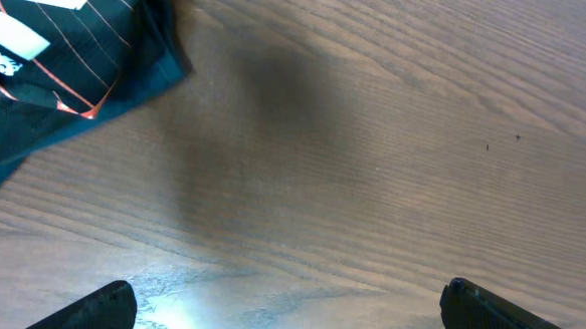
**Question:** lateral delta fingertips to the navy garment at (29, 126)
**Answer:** Left: 13.2 centimeters

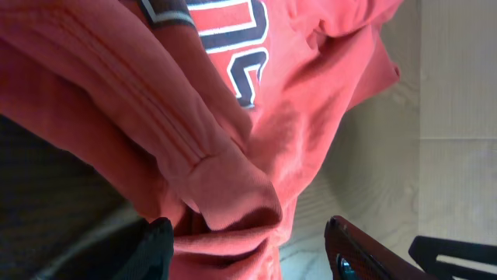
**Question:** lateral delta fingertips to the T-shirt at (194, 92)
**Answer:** Left: 1.8 centimeters

